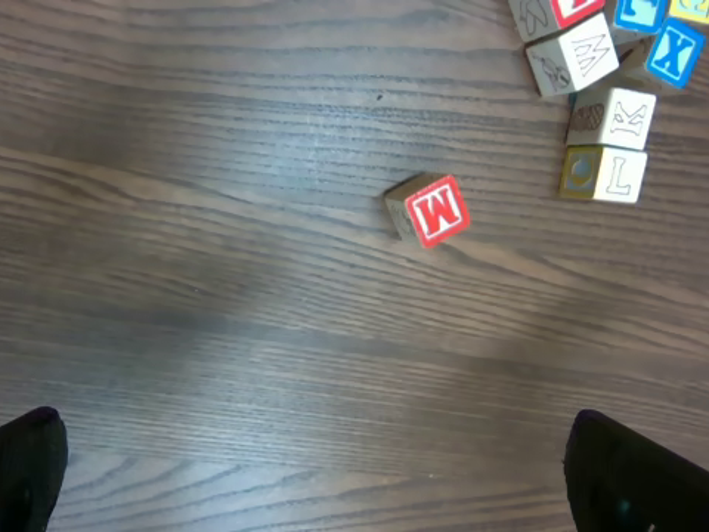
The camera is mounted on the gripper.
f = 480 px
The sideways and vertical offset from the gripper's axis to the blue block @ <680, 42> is 0.203 m to the right and 0.069 m up.
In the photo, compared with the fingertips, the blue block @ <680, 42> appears higher.
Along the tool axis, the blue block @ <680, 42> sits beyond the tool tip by 0.217 m.
